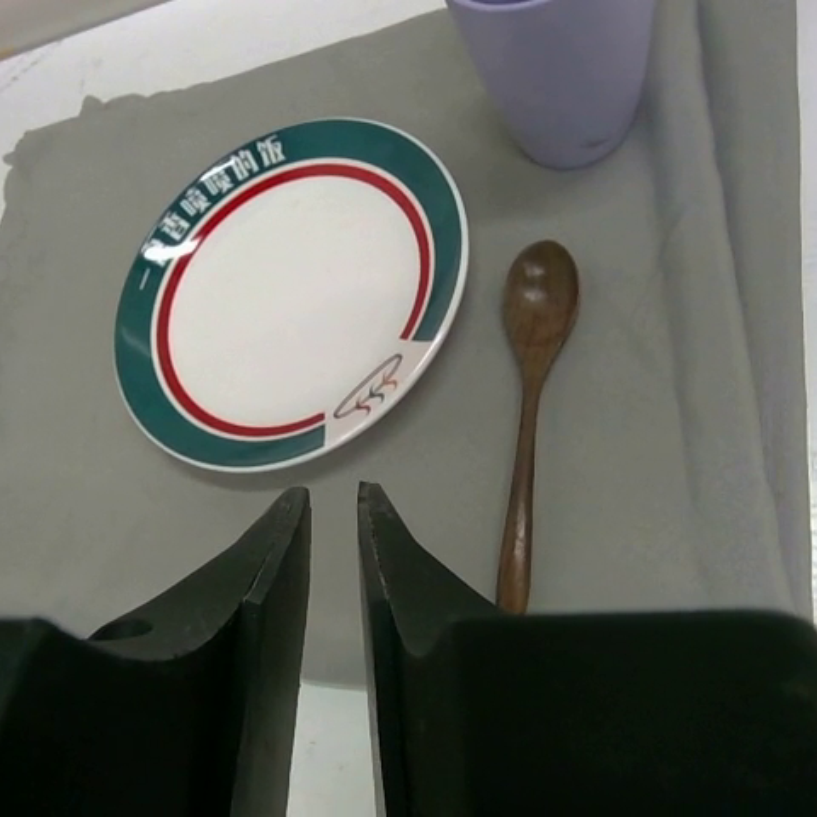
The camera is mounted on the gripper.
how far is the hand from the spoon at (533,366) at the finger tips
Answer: The separation between the fingertips and the spoon at (533,366) measures 0.157 metres.
